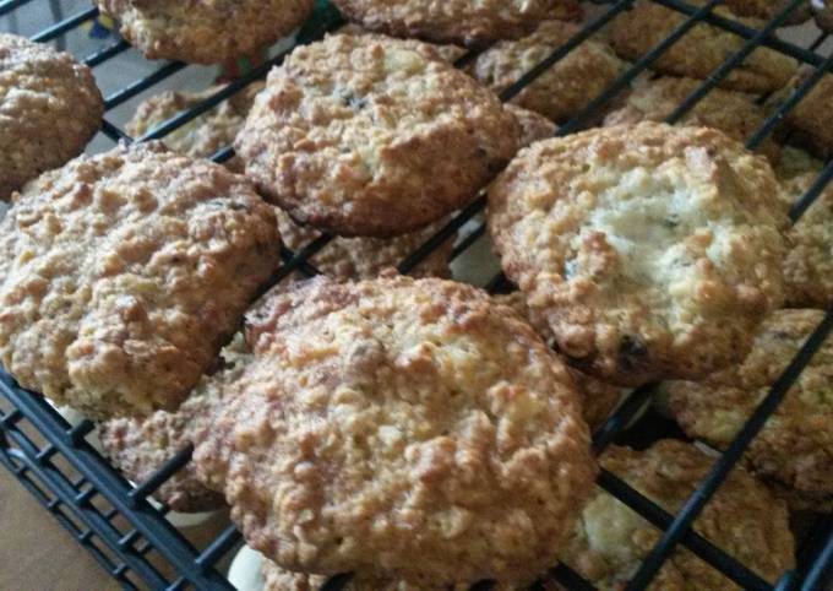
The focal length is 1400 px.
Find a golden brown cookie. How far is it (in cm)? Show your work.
Position in the image: (401, 435)
Edges: (224, 406), (592, 468)
Apparent size = √((592 − 224)² + (468 − 406)²) = 373 px
Actual size ≈ 6.8 cm
Depth = focal length × actual size ÷ apparent size = 1400 × 6.8 ÷ 373 = 25.5 cm
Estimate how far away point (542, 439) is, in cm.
25.5
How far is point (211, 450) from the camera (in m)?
0.260
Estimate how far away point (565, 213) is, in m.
0.286
